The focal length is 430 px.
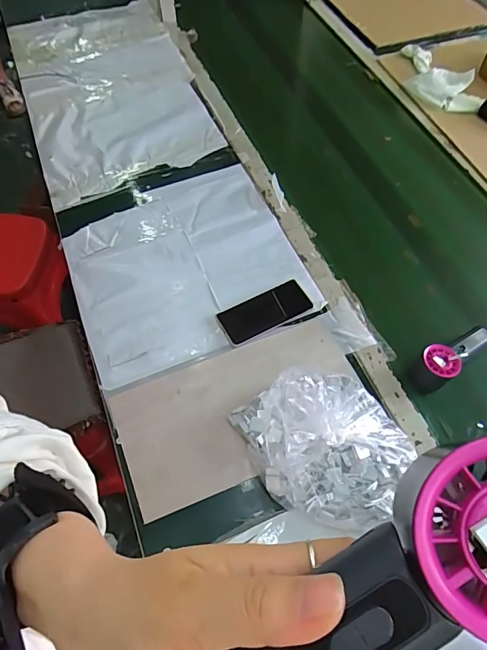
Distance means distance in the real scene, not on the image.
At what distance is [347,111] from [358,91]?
55 mm

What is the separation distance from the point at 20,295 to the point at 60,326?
16.0cm

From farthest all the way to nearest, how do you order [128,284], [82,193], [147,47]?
[147,47], [82,193], [128,284]

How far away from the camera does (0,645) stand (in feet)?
0.60

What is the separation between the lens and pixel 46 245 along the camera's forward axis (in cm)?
116.0

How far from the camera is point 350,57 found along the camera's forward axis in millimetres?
1191

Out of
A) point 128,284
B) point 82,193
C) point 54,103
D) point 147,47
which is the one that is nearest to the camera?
point 128,284

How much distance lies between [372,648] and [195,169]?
0.93 m

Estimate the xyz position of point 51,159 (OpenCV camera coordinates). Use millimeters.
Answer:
(-412, -347, 951)

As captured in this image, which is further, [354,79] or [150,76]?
[354,79]

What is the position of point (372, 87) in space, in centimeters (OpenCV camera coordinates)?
(32.7, -59.6, 114.6)

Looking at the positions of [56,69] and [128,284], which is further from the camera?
[56,69]

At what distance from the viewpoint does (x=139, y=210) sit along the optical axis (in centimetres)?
87.4

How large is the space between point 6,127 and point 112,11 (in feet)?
3.63

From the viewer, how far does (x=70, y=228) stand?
86.5 centimetres

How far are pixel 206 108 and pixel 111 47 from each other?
337 mm

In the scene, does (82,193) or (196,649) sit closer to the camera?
(196,649)

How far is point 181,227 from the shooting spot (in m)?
0.86

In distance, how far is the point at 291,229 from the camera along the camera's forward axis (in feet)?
2.82

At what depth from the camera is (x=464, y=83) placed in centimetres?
108.9

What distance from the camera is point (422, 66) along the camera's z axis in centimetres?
120.1

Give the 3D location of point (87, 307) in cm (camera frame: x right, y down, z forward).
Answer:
(-27.1, -2.6, 74.6)

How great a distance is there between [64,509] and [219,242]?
687 millimetres
